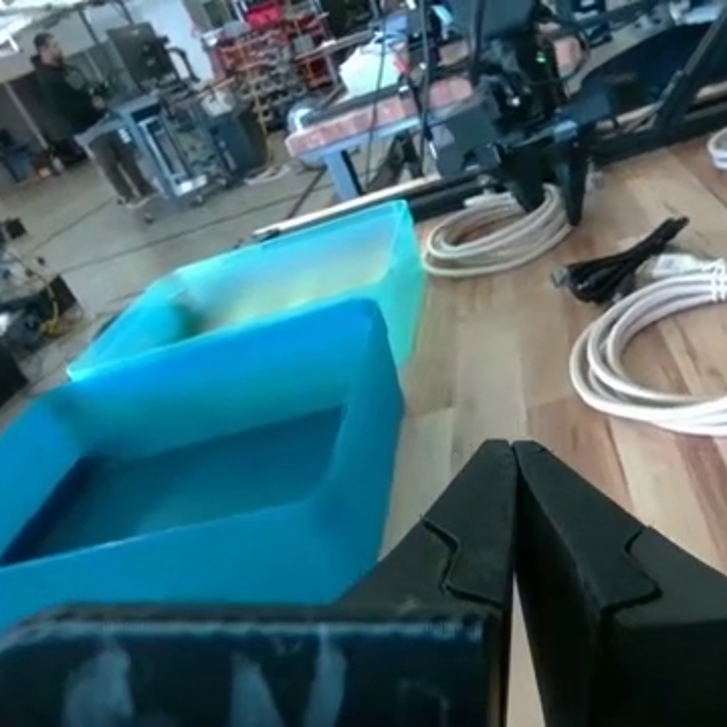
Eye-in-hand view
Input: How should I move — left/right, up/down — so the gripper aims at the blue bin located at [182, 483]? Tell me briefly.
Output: That's 7.7 inches left and 6.5 inches down.
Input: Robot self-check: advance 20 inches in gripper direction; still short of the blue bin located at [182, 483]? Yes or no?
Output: No
